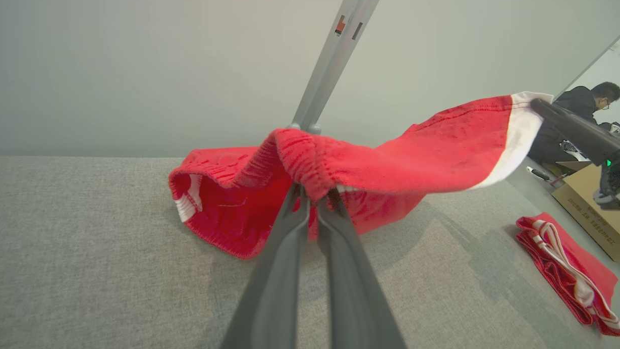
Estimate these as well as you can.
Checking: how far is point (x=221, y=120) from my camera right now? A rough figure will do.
0.55 m.
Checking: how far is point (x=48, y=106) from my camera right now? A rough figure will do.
0.39 m.
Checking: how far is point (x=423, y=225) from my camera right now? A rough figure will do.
0.32 m.
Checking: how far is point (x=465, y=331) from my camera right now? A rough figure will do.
0.23 m.
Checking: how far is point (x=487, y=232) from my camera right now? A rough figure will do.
0.37 m.
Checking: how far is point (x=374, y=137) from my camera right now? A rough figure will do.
0.82 m.
